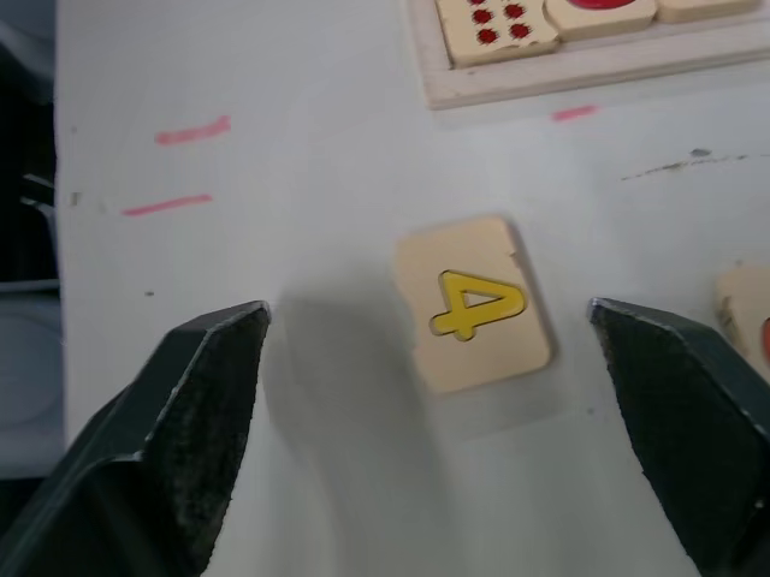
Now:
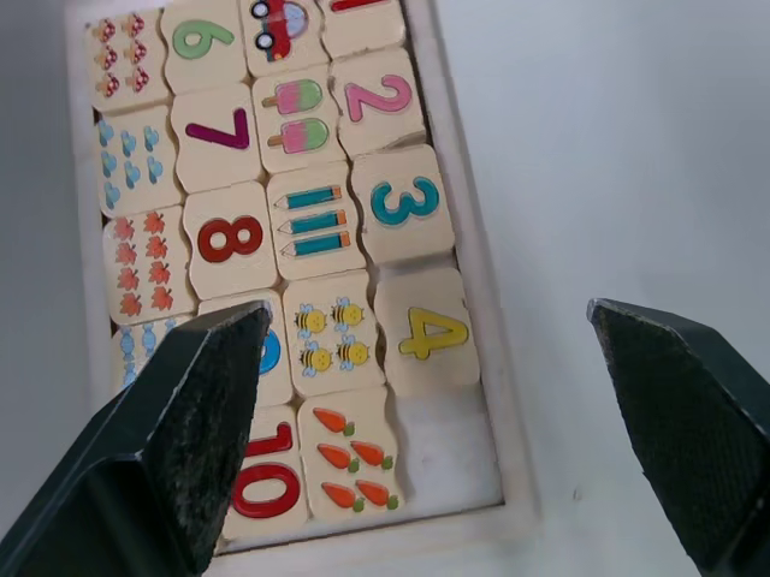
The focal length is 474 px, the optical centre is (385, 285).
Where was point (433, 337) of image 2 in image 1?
moved
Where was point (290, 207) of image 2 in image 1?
out of view
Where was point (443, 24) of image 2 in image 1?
out of view
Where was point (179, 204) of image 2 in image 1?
out of view
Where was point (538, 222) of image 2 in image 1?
out of view
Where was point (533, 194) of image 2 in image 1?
out of view
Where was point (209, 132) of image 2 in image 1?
out of view
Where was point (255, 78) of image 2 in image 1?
out of view
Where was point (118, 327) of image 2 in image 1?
out of view
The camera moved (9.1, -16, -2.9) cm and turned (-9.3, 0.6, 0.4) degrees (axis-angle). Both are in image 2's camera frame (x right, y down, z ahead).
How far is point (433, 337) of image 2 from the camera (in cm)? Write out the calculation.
Match in image 1: it moved, so can't triangulate
Depth by eye: about 14.1 cm
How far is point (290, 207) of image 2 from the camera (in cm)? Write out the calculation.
Match in image 1: out of view, so can't triangulate
Depth by eye: about 14.9 cm
